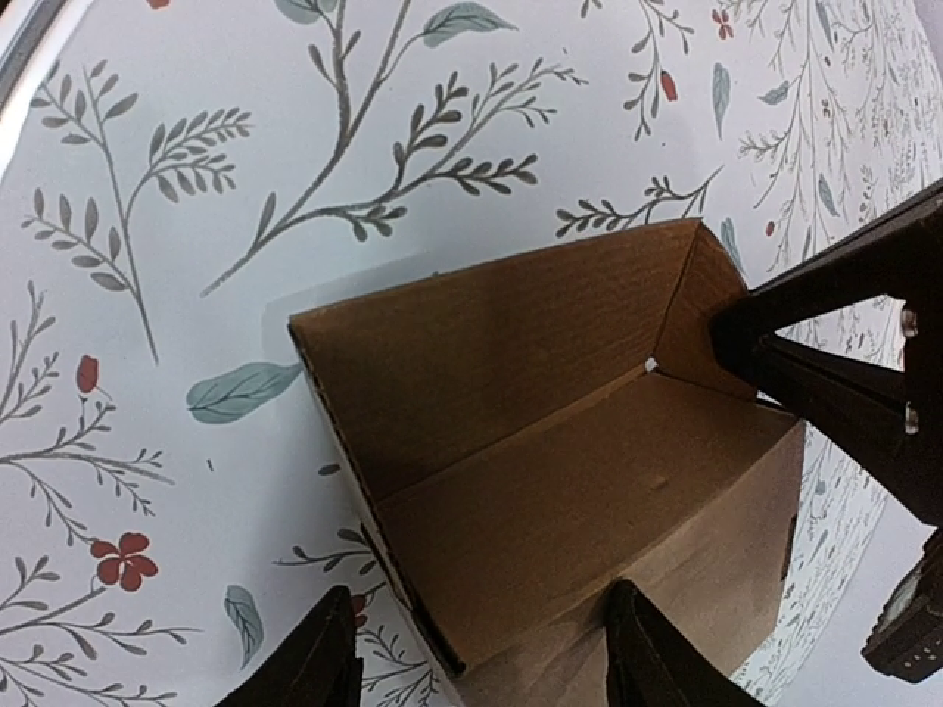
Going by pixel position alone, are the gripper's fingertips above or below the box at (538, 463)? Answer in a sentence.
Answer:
In the 2D image, the gripper's fingertips are below the box at (538, 463).
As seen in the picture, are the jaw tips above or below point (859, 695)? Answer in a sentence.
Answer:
The jaw tips appear above point (859, 695) in the picture.
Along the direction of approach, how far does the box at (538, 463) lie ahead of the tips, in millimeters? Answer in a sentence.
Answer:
Measured along the approach axis, the fingertips are short of the box at (538, 463) by 39 millimeters.
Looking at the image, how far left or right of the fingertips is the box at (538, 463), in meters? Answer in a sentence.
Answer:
Taken left-right from the claw, the box at (538, 463) is located 0.015 meters to the right.
